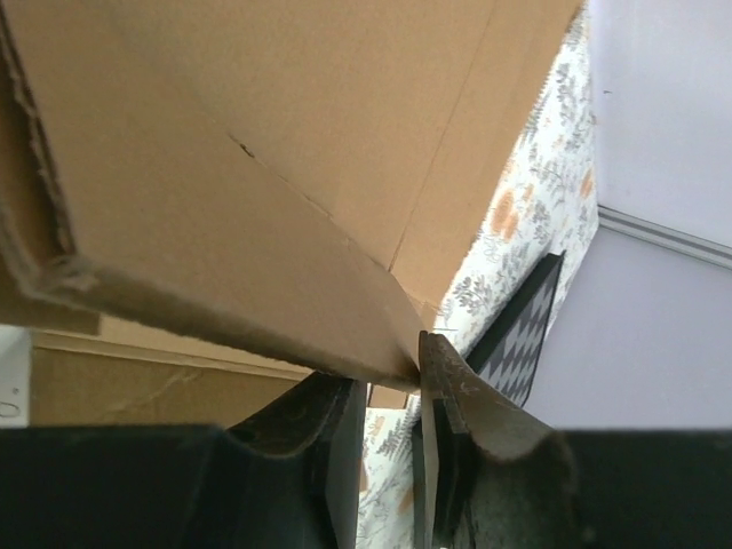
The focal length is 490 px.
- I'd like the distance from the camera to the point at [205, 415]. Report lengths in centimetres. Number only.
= 18.1
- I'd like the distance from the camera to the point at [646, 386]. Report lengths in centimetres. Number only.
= 77.4
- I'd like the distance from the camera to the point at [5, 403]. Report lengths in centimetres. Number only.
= 14.4
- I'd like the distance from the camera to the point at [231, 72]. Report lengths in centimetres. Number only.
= 14.8
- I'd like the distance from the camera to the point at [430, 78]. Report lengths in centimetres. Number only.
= 22.7
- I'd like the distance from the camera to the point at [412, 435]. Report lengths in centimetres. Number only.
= 44.0
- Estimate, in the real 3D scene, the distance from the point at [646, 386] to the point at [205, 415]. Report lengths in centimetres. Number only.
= 80.2
